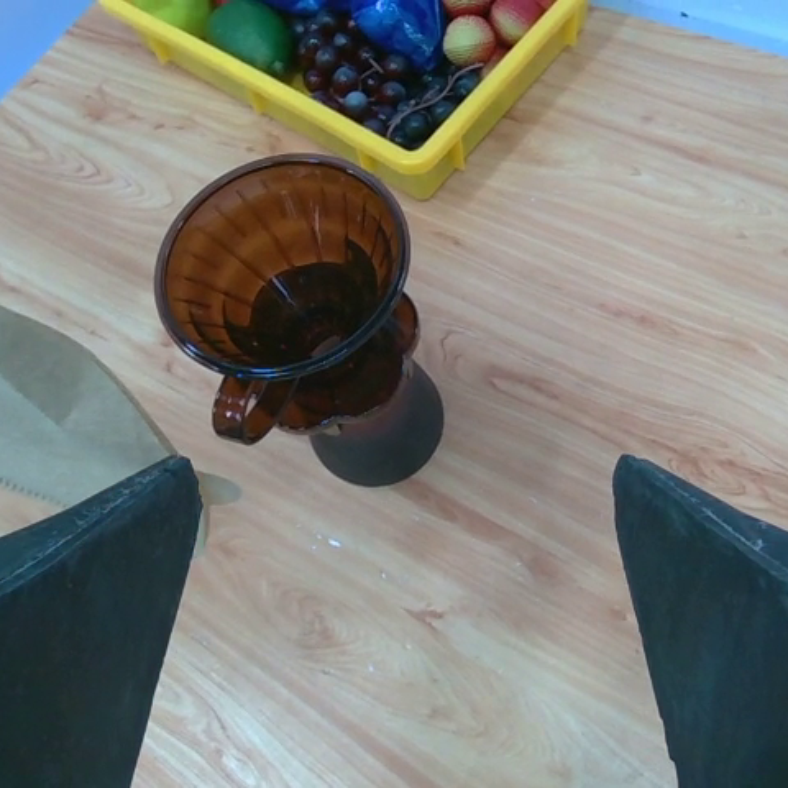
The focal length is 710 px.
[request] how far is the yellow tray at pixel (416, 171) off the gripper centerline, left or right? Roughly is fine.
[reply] 11 mm right
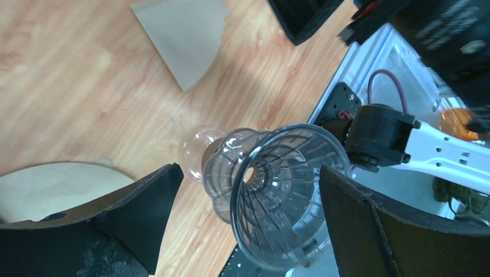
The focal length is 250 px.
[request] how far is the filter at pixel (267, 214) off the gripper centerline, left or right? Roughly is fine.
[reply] 17 mm right
